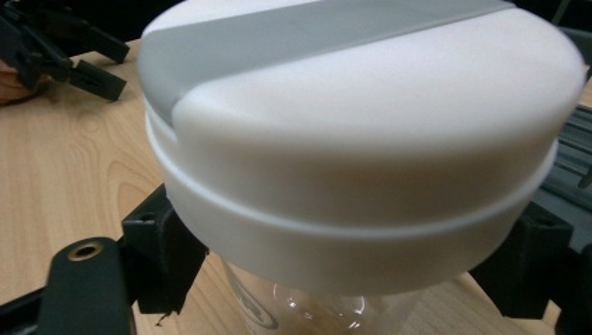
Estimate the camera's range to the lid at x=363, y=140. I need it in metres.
Roughly 0.040 m.
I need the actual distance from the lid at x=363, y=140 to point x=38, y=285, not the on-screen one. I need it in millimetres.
It's about 197 mm.
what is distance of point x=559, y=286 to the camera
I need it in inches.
It's 2.7 in away.
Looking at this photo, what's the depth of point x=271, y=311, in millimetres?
The depth is 120 mm.
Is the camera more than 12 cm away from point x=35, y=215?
yes
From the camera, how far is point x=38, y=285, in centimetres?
15.8 cm or so.
